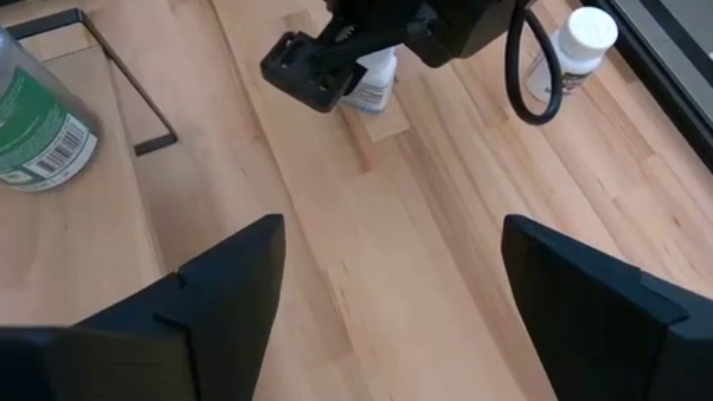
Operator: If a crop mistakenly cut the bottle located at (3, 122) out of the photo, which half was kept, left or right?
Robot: right
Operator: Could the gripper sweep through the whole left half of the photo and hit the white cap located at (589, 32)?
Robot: no
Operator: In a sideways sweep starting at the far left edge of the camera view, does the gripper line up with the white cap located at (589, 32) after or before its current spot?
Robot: after
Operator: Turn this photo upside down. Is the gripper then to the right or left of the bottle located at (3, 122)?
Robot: left
